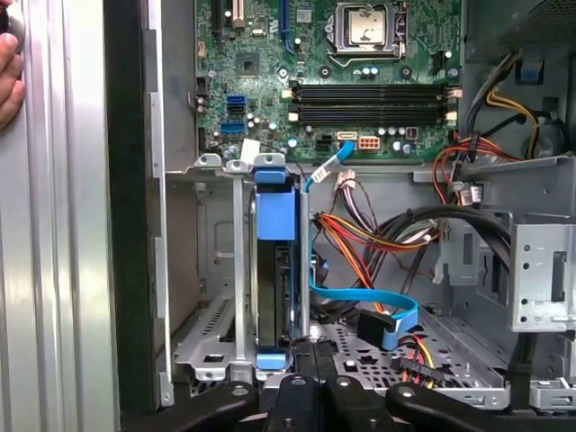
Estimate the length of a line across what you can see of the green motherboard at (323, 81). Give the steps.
Real size: about 24.3 cm
Opposite edges: (197, 81), (459, 81)
Apparent size = 459 - 197 = 262 px
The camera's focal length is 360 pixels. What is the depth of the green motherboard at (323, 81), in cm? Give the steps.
Distance = focal length * real size / apparent size = 360 * 24.3 / 262 = 33.4 cm
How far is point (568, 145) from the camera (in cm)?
33.1
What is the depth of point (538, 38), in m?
0.286
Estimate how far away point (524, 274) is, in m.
0.195
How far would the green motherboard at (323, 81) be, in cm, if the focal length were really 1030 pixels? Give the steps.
Distance = focal length * real size / apparent size = 1030 * 24.3 / 262 = 95.5 cm
